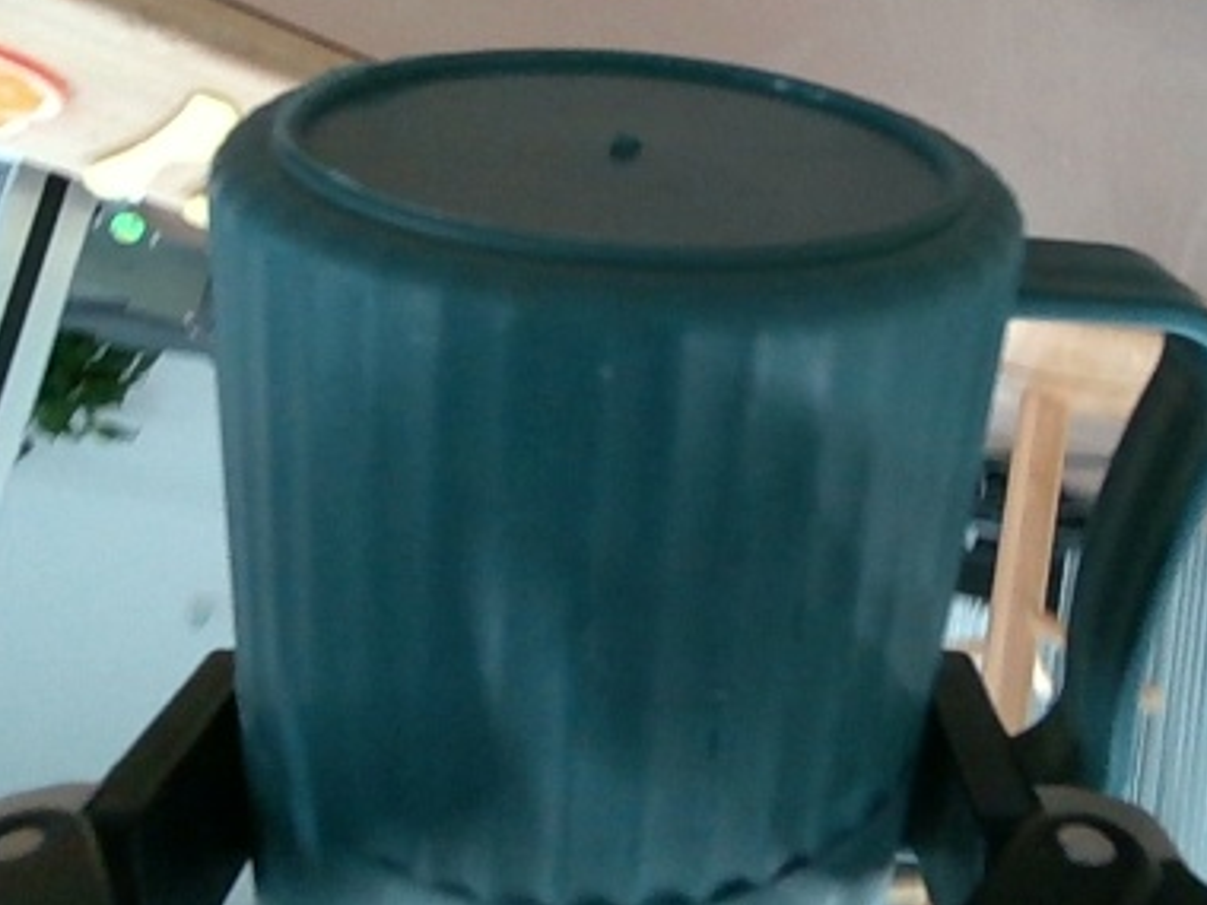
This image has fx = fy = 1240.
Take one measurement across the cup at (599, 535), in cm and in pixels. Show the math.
Actual size ≈ 6.5 cm
Endpoints: (230, 535), (964, 535)
Size in pixels = 964 − 230 = 734 px
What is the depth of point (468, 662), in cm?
9.8
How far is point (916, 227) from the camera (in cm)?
9.9
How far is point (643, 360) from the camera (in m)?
0.087
